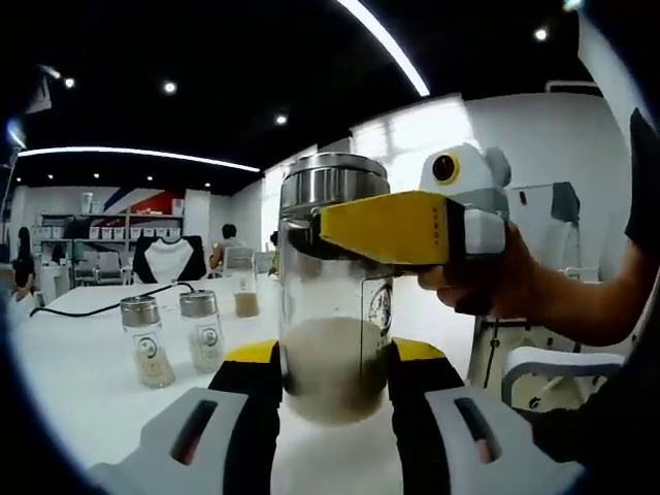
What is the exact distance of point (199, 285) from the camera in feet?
2.674

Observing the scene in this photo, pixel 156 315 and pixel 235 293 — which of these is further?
pixel 235 293

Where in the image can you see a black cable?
(86, 315)

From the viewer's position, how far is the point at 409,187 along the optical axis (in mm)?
2351

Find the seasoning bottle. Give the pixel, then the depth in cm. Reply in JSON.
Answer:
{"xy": [333, 298], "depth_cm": 7.8}

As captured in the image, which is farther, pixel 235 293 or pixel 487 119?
pixel 487 119

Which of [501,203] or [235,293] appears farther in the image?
[235,293]

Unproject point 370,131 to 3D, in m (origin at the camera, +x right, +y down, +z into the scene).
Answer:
(0.469, -1.566, 2.644)

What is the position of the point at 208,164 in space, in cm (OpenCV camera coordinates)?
(-284.9, -182.4, 398.9)

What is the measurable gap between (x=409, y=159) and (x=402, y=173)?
20.2 centimetres

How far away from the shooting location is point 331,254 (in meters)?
0.077

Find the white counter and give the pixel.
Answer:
(83,382)

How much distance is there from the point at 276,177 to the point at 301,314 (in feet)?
14.139

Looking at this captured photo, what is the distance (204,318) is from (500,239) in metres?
0.250

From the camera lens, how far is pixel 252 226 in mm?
4514

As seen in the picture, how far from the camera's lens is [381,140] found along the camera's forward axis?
255.8 centimetres

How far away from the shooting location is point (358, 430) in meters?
0.111

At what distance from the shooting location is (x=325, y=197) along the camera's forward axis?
76 mm

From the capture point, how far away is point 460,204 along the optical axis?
8.1cm

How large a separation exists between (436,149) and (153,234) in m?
5.296
